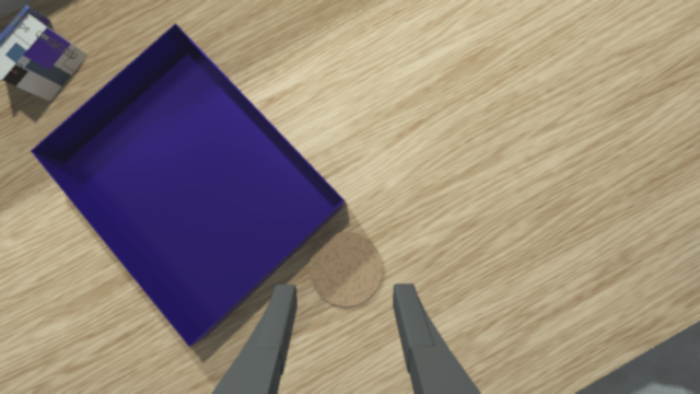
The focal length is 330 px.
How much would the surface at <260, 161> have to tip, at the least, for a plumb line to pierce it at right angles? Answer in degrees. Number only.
0
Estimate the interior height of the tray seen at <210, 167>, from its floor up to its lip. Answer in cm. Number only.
4.2
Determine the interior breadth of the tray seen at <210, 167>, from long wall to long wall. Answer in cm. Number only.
25.3
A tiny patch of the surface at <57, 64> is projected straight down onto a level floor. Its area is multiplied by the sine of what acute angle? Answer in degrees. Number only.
0
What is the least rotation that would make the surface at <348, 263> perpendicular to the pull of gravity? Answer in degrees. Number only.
0
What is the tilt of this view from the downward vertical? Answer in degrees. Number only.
8
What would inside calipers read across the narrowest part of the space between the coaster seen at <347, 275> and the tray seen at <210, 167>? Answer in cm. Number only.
1.3
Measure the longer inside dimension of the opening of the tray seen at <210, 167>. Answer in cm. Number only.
33.4
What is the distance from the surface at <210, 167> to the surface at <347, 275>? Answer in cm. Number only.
24.3
